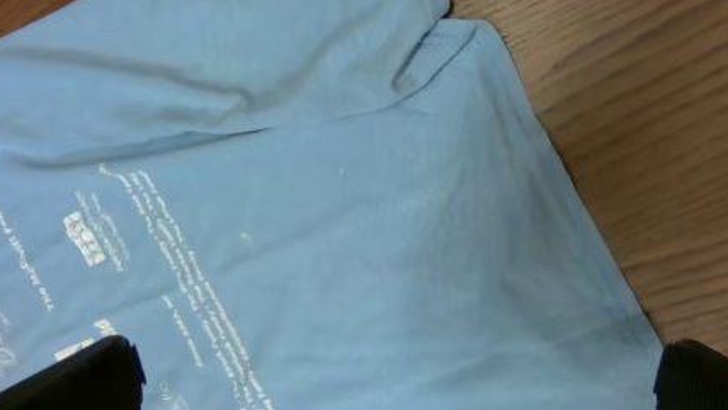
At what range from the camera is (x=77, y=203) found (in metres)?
0.41

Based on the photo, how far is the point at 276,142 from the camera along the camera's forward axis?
0.35m

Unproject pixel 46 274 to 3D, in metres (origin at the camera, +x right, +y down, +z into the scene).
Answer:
(-0.235, 0.051, 0.428)

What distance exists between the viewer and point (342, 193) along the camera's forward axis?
0.34 m

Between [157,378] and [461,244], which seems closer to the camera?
[461,244]

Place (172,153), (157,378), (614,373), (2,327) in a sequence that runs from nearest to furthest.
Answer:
(614,373)
(172,153)
(157,378)
(2,327)

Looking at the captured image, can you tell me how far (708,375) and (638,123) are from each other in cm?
23.3

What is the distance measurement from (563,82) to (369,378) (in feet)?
0.71

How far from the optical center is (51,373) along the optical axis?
0.263ft

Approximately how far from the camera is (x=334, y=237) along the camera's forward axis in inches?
13.76

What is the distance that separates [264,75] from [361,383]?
0.20 m

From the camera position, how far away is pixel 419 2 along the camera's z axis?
297 mm

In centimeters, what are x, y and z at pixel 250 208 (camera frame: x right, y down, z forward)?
(-7.2, 0.2, 36.4)

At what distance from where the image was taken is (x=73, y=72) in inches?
15.16

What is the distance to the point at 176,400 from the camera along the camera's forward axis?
0.41m

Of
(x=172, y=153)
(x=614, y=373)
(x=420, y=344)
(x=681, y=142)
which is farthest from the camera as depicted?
(x=172, y=153)

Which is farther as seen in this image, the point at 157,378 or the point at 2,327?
the point at 2,327

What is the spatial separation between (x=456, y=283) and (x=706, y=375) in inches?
9.91

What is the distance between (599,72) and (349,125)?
0.473 ft

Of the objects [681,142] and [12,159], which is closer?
[681,142]

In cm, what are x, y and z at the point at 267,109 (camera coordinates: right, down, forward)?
(-5.9, -6.0, 34.6)

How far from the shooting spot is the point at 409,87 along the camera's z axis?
1.025 feet

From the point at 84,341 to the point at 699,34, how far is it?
45.3cm
